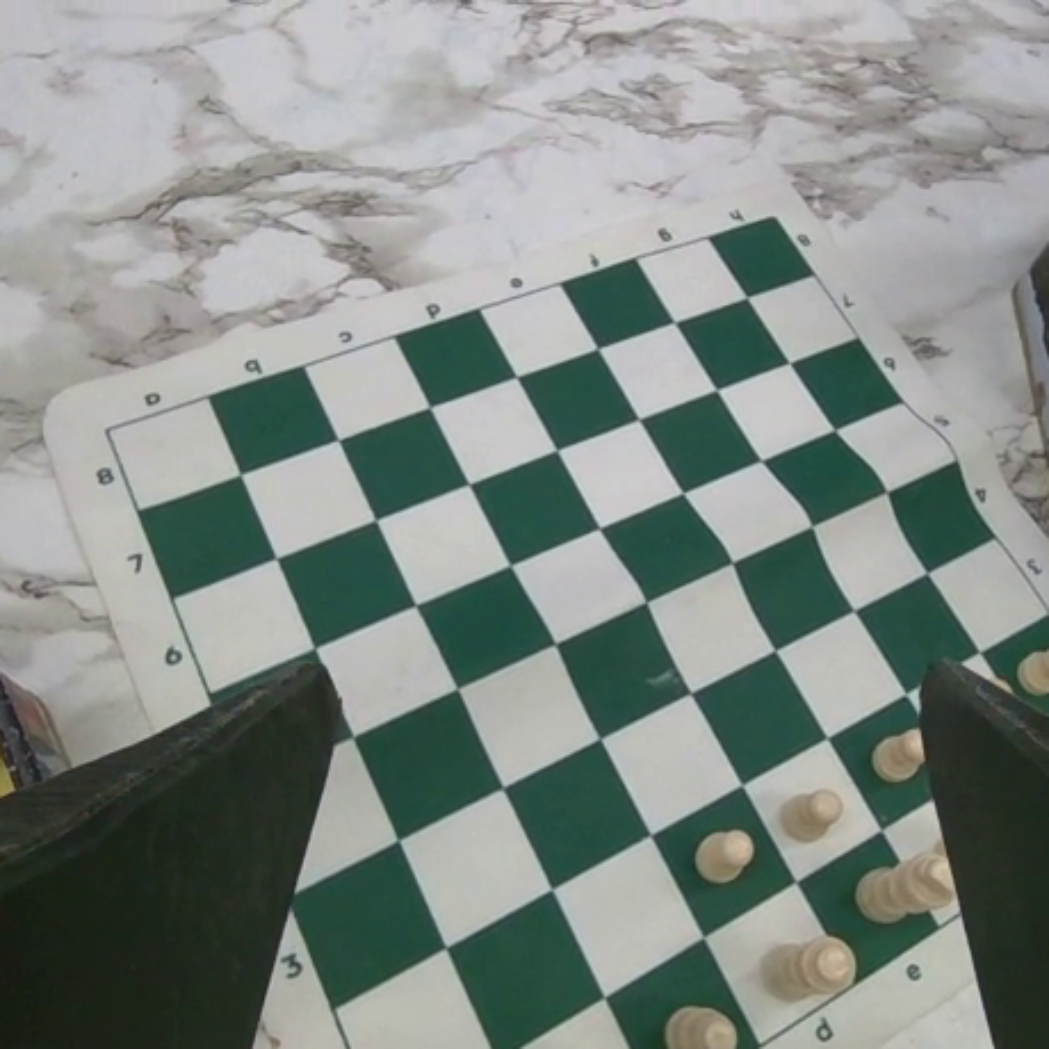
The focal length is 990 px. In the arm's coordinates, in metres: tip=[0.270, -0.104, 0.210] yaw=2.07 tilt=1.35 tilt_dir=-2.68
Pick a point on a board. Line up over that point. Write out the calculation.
Board: pixel (587, 489)
Going straight down, the gripper lands at: (541, 890)
Offset right in the picture ≈ 0.009 m
Offset up in the picture ≈ 0.149 m
Picture right, in the arm's axes = (cos(yaw), sin(yaw)) = (cos(2.07), sin(2.07)) = (-0.479, 0.878)
Picture up, in the arm's axes = (-sin(yaw), cos(yaw)) = (-0.878, -0.479)
Move = offset right × picture right + offset up × picture up = 0.009 × (-0.479, 0.878) + 0.149 × (-0.878, -0.479) = (-0.135, -0.063) m
New position = tip + move = (0.270, -0.104) + (-0.135, -0.063) = (0.135, -0.167) m
Distance to move = √((-0.135)² + (-0.063)²) = 0.149 m
Already lined up (within 0.02 m)? 0.149 ≥ 0.02, so no
